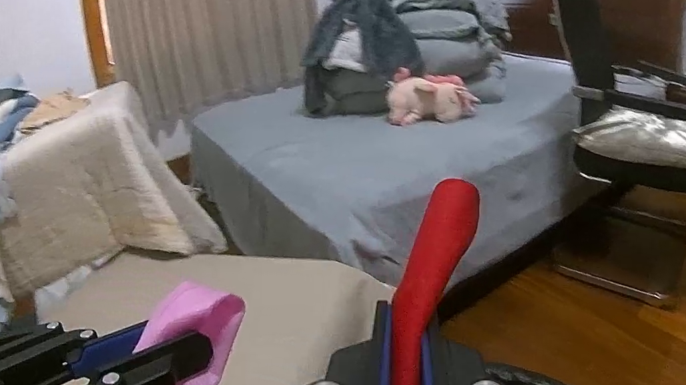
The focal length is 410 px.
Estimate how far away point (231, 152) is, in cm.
141.2
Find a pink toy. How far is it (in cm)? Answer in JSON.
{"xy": [415, 98], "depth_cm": 134.3}
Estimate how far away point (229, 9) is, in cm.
226.3
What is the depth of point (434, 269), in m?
0.118
